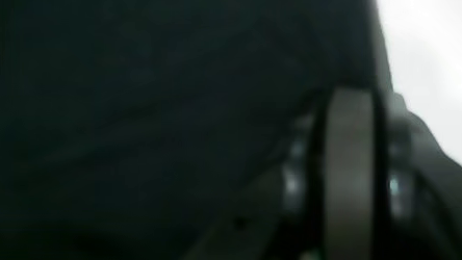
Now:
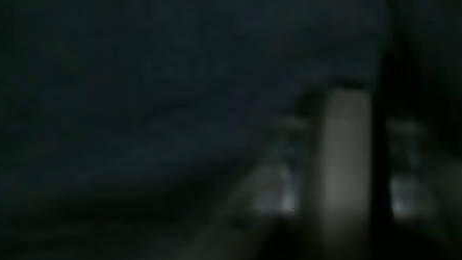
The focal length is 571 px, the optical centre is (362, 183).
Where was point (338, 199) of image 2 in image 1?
moved
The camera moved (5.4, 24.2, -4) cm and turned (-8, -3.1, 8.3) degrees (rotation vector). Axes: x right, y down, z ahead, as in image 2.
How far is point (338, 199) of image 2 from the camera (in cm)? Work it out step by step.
Same point in image 1: it moved, so can't triangulate
Estimated depth ≈ 9.2 cm
